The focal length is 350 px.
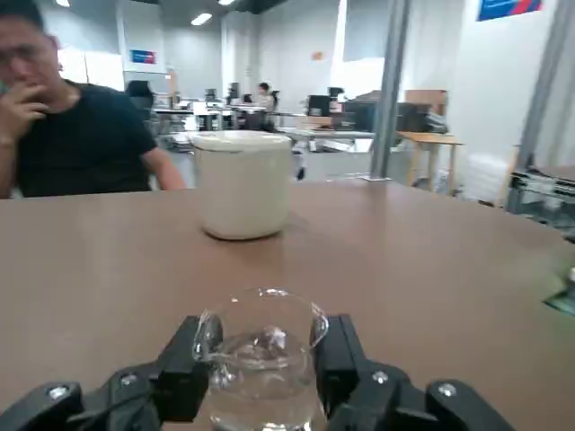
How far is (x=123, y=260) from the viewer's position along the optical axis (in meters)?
0.407

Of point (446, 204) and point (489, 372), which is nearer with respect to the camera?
point (489, 372)

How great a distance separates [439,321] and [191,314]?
0.227 metres

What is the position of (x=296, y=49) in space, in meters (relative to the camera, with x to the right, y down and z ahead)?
(0.097, -2.876, 5.865)

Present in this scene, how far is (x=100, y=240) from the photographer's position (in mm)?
461

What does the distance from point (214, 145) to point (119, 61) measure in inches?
260.69

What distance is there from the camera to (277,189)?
478 millimetres

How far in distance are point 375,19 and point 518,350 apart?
5.507m

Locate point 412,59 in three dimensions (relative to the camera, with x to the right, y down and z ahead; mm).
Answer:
(1624, -2118, 4577)

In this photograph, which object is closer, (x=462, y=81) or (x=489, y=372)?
(x=489, y=372)

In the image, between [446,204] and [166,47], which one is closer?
[446,204]

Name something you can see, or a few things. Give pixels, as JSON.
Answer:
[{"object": "small clear transparent measuring cup", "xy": [264, 359]}]

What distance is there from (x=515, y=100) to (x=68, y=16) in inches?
256.04

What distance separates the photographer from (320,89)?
5.737 m

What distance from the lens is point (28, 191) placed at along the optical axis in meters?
1.026

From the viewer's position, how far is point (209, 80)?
616.9cm

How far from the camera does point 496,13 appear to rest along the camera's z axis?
10.797 feet

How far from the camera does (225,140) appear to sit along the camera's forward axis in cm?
43.1
